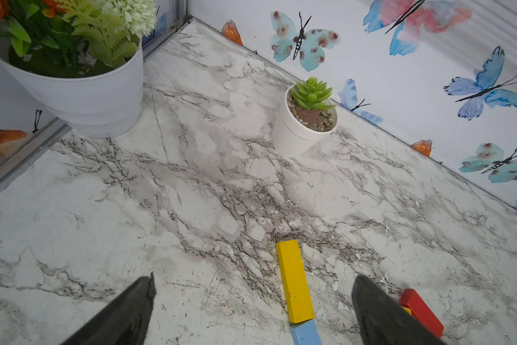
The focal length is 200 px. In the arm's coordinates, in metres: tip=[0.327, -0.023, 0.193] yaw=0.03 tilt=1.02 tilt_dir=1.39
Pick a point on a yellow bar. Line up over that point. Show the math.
Yellow bar: at (299, 305)
Where the gripper would land: (201, 288)
Error right in the picture ≈ 0.122 m
Error up in the picture ≈ -0.019 m
Picture right, in the arm's axes = (cos(yaw), sin(yaw)) = (cos(0.03), sin(0.03)) = (1.000, 0.030)
Picture up, in the arm's axes = (-sin(yaw), cos(yaw)) = (-0.030, 1.000)
Move = error right · picture right + error up · picture up = 0.122 · (1.000, 0.030) + (-0.019) · (-0.030, 1.000) = (0.123, -0.015) m
New position = tip + move = (0.327, -0.023) + (0.123, -0.015) = (0.450, -0.038) m
Length of the move = √(0.123² + (-0.015)²) = 0.124 m
Lined up before moving (within 0.02 m)? 0.124 ≥ 0.02, so no
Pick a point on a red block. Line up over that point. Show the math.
Red block: at (410, 300)
Where the gripper would land: (201, 288)
Error right in the picture ≈ 0.308 m
Error up in the picture ≈ -0.015 m
Picture right, in the arm's axes = (cos(yaw), sin(yaw)) = (cos(0.03), sin(0.03)) = (1.000, 0.030)
Picture up, in the arm's axes = (-sin(yaw), cos(yaw)) = (-0.030, 1.000)
Move = error right · picture right + error up · picture up = 0.308 · (1.000, 0.030) + (-0.015) · (-0.030, 1.000) = (0.308, -0.006) m
New position = tip + move = (0.327, -0.023) + (0.308, -0.006) = (0.635, -0.029) m
Length of the move = √(0.308² + (-0.006)²) = 0.308 m
Lined up before moving (within 0.02 m)? 0.308 ≥ 0.02, so no
